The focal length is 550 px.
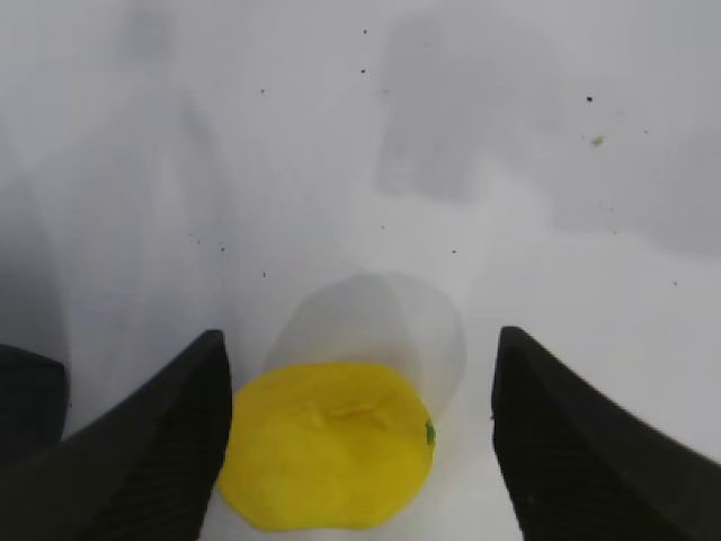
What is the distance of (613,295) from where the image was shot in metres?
0.17

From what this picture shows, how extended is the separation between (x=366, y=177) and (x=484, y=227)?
4.5 centimetres

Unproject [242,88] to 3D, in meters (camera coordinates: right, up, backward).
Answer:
(-0.047, 0.062, -0.215)

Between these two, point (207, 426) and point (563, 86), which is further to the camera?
point (563, 86)

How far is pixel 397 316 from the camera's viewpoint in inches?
7.45

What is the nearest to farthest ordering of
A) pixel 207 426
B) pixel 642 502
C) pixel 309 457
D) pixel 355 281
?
1. pixel 642 502
2. pixel 207 426
3. pixel 309 457
4. pixel 355 281

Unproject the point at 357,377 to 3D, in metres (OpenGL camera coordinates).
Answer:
(-0.002, -0.037, -0.161)

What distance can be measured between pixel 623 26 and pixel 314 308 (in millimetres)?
137

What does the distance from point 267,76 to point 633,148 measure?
131 millimetres

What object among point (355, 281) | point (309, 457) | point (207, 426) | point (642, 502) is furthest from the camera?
point (355, 281)

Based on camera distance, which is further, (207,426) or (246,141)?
(246,141)

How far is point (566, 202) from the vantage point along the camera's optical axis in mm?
176

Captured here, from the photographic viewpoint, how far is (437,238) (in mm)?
187

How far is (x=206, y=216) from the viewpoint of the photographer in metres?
0.21

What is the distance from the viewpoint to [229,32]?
21.8cm

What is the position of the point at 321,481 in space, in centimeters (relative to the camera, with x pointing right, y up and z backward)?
(-1.1, -5.9, -14.2)

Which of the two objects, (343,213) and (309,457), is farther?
(343,213)

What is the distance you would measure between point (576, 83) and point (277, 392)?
0.13 m

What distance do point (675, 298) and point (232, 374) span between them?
0.15 meters

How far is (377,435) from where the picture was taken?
14.7 cm

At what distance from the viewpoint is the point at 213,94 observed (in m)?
0.22

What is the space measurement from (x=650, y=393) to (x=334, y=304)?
0.10m

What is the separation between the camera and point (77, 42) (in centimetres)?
24.0
